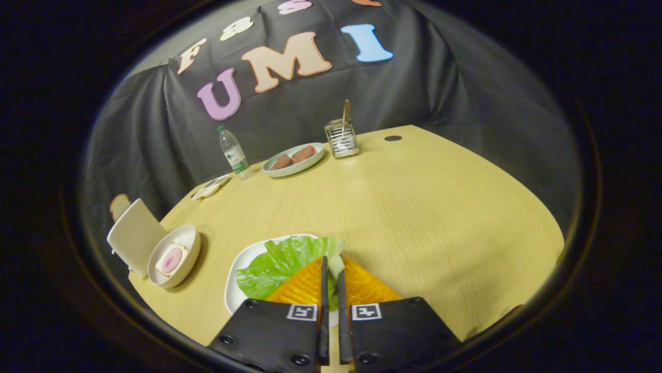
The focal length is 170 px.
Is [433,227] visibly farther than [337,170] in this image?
No

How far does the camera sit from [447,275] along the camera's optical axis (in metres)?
0.124

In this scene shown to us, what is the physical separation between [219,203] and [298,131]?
21.02 inches

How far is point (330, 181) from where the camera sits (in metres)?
0.376

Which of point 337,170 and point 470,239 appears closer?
point 470,239

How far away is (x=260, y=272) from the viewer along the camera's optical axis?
0.509ft

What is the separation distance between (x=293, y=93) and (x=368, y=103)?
355mm

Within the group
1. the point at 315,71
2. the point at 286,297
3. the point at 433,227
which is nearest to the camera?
the point at 286,297

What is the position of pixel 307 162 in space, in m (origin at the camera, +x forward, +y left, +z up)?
(0.455, 0.076, 0.096)

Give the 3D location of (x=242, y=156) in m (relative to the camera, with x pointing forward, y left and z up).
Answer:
(0.543, 0.340, 0.156)

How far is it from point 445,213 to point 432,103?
653 millimetres

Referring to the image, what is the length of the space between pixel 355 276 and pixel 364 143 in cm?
51.9

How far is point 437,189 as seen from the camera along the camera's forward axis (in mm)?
245

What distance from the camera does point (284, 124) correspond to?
75.2 cm

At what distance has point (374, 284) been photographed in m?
0.101

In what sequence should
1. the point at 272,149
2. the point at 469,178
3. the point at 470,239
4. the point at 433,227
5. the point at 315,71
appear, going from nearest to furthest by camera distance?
1. the point at 470,239
2. the point at 433,227
3. the point at 469,178
4. the point at 315,71
5. the point at 272,149

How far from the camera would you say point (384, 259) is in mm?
170

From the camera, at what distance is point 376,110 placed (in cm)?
65.8

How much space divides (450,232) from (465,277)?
0.072 m

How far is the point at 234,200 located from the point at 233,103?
2.177 feet

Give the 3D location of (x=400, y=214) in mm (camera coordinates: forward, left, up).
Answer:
(225, -92, -34)

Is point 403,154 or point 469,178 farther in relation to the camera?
point 403,154

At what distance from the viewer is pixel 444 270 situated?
131 mm
